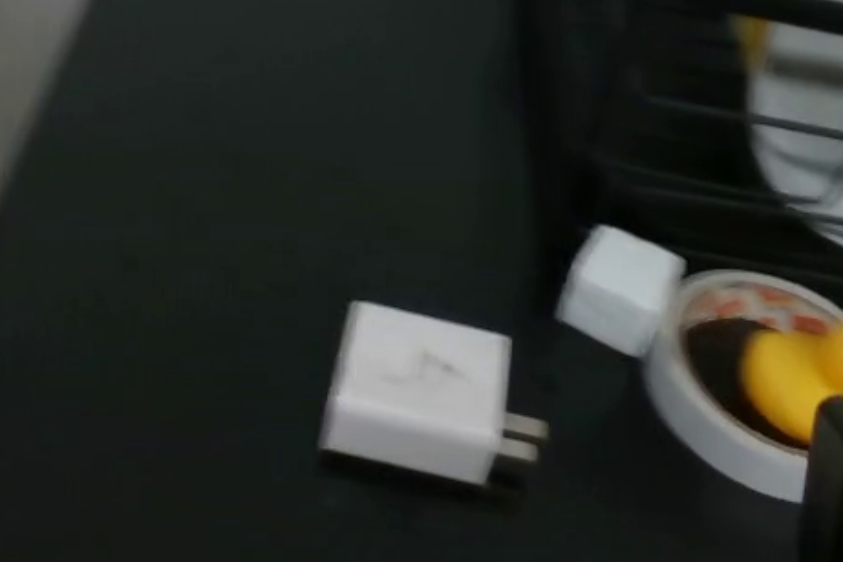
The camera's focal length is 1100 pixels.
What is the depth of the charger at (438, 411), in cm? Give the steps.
Real span ≈ 5.0 cm
Endpoints: (424, 473), (458, 325)
Apparent span = √((458 - 424)² + (473 - 325)²) = 152 px
Depth = focal length × real span / apparent span = 1100 × 5.0 / 152 = 36.2 cm
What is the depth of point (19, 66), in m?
0.803
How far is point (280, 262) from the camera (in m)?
0.428
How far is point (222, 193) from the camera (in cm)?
45.2
